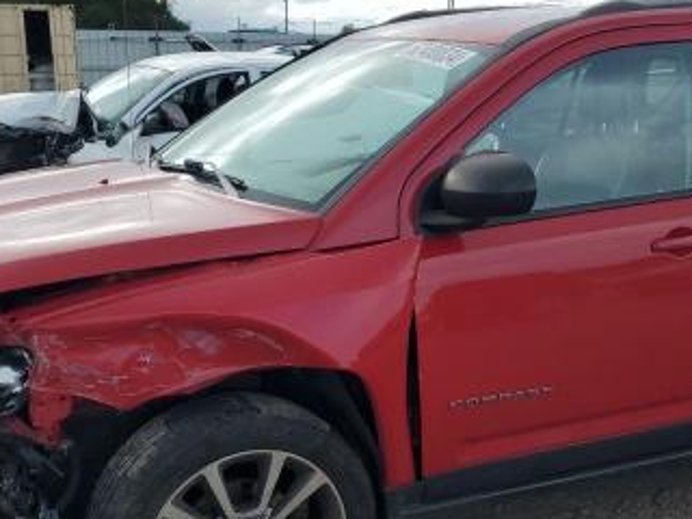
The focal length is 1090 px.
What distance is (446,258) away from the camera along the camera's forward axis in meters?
3.06

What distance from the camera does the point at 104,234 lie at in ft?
9.74

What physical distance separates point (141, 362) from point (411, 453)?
0.84m

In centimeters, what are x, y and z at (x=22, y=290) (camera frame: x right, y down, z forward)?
(-80, 8, 279)

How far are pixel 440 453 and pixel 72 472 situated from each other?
3.37 ft

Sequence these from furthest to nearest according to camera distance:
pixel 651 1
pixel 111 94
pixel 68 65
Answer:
1. pixel 68 65
2. pixel 111 94
3. pixel 651 1

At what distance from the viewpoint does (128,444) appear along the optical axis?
286cm

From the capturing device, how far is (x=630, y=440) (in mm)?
3455

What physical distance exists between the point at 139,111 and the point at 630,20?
18.9 ft

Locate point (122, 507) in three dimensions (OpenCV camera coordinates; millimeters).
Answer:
(-566, 629, 2788)

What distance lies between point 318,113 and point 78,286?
3.87 ft

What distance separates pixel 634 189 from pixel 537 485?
980mm

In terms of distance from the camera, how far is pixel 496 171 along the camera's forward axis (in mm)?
2929

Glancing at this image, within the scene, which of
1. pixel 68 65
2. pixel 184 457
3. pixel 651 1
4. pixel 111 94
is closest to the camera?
pixel 184 457

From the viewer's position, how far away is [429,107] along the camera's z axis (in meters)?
3.24

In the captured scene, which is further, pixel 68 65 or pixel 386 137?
pixel 68 65

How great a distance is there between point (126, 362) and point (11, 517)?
55 centimetres

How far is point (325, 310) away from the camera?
2930 mm

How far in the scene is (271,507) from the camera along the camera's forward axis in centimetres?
299

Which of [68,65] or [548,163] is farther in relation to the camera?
[68,65]

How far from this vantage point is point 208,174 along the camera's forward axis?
3629mm

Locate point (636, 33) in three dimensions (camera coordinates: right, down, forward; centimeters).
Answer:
(93, -72, 348)
